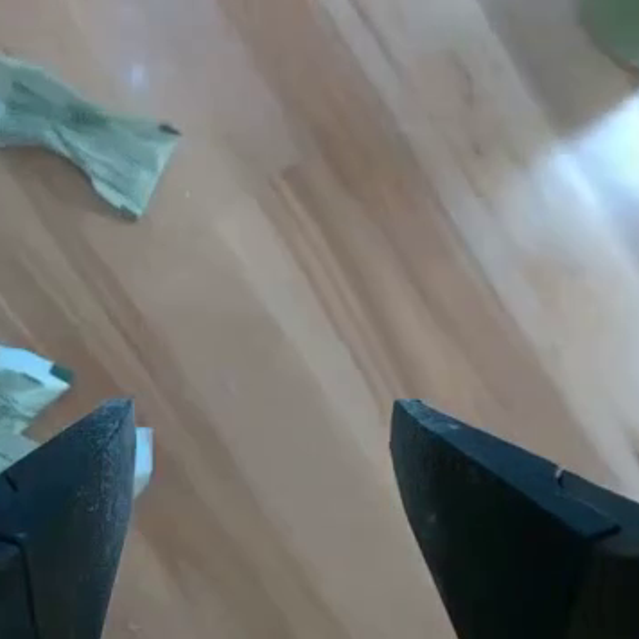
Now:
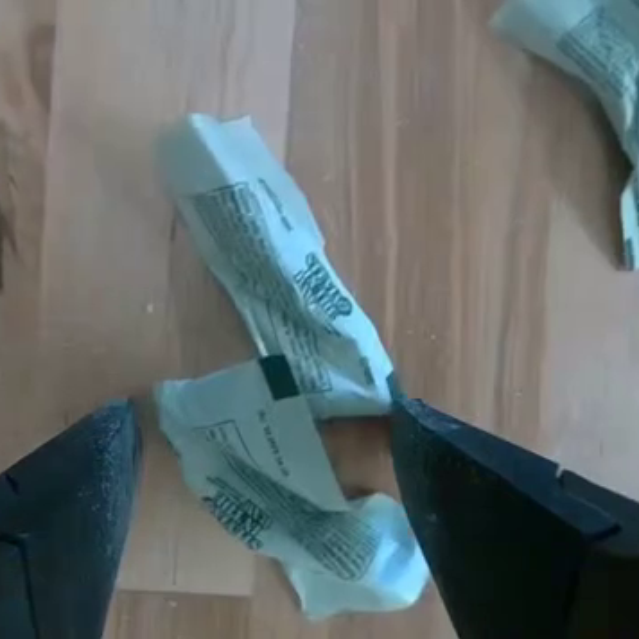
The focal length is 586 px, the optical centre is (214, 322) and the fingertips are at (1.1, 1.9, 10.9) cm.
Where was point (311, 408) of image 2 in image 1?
[19, 418]
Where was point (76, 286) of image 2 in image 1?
out of view
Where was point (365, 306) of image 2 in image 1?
[8, 341]
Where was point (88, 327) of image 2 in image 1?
out of view
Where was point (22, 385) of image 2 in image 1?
out of view
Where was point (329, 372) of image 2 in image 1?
[10, 394]
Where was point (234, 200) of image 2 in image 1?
out of view
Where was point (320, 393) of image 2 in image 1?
[14, 409]
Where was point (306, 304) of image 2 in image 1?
out of view
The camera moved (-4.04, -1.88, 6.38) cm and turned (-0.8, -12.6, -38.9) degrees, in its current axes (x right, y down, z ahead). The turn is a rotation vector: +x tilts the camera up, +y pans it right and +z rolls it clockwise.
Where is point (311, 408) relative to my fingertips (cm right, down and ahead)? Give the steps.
In image 1: (19, 418)
Lens distortion: small
Without the rotation = (19, 418) rotated by (0.8, 12.6, 38.9) degrees = (132, 310)
Shift in x = 132 - 311 = -179 px
Pixels from centre = 132 - 214 = -82 px
Depth = (focal length × move right - pixels from centre × move ahead) / shift = (586 × (-4.04) - (-82) × 6.38) / (-179) = (-2367.44 - (-523.16)) / (-179) = -1844.28 / (-179) = 10.3 cm
Right of the camera = (x - centre x) × depth / focal length = (311 - 214) × 10.3 / 586 = 1.7 cm
Down from the camera = (y - centre y) × depth / focal length = (408 - 322) × 10.3 / 586 = 1.5 cm
From the fingertips = (right, down, depth) - fingertips = (1.7, 1.5, 10.3) - (1.1, 1.9, 10.9) = (0.6, -0.4, -0.6) cm
Is that point where the fingertips would close? yes
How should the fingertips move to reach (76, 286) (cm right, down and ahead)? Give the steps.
In image 1: out of view, so can't triangulate
Depth ≈ 10.4 cm
Right of the camera = (x - centre x) × depth / focal length = (76 - 214) × 10.4 / 586 = -2.4 cm
Down from the camera = (y - centre y) × depth / focal length = (286 - 322) × 10.4 / 586 = -0.6 cm
From the fingertips = (right, down, depth) - fingertips = (-2.4, -0.6, 10.4) - (1.1, 1.9, 10.9) = (-3.5, -2.5, -0.5) cm
Is that point where the fingertips would close? no
